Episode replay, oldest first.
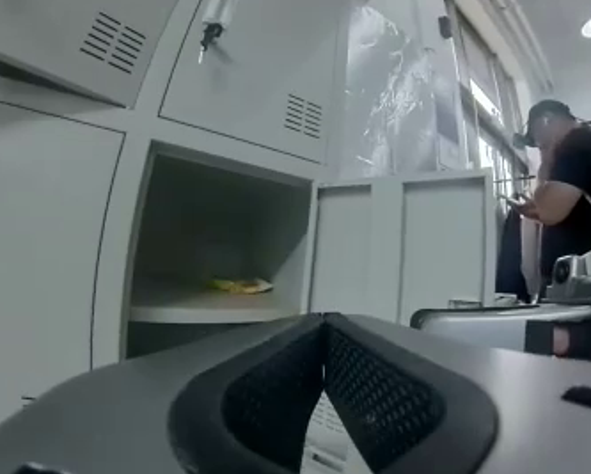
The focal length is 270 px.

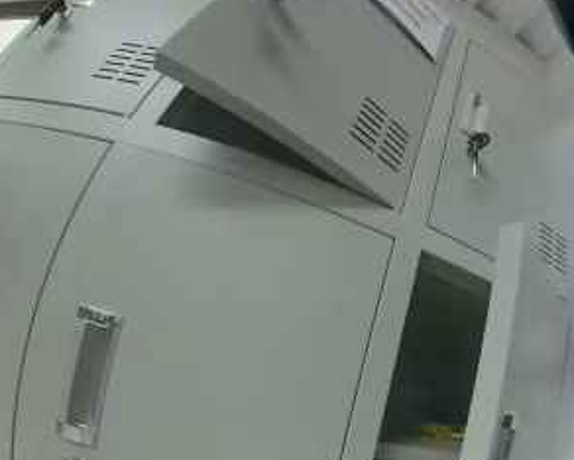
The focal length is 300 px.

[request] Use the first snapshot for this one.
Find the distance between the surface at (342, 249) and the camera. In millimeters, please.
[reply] 396 mm.
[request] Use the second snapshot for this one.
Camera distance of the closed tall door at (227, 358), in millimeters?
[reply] 238 mm.
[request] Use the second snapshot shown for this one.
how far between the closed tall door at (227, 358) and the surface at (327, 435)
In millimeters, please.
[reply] 108 mm.
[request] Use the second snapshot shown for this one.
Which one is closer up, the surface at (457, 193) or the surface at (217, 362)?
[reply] The surface at (217, 362).
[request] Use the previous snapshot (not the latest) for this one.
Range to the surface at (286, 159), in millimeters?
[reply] 391 mm.
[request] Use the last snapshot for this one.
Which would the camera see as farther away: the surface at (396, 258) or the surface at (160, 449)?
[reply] The surface at (396, 258).
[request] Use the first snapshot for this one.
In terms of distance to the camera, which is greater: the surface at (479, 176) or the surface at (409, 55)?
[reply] The surface at (409, 55).
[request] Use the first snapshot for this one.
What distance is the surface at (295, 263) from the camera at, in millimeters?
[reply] 544 mm.
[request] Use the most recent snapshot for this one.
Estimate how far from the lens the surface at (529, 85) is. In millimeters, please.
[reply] 459 mm.
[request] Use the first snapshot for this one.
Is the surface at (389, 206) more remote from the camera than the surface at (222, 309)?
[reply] No.
